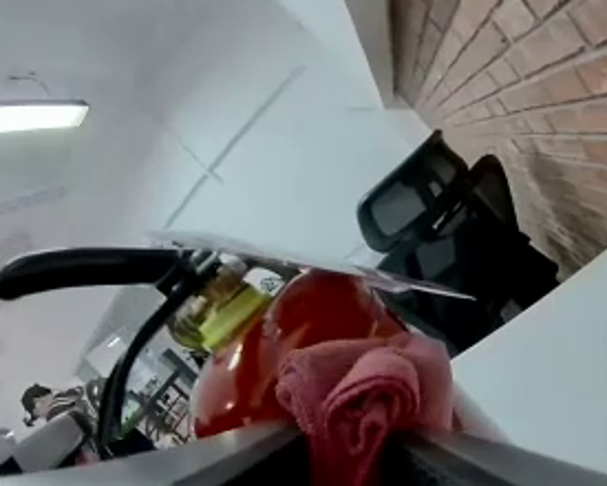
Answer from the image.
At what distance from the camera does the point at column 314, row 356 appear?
~9.1 centimeters
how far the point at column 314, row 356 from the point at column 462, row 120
~130.1 centimeters
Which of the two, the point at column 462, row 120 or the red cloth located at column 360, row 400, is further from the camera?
the point at column 462, row 120
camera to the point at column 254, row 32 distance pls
~257.2 centimeters
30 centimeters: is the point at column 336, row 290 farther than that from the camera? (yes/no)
no
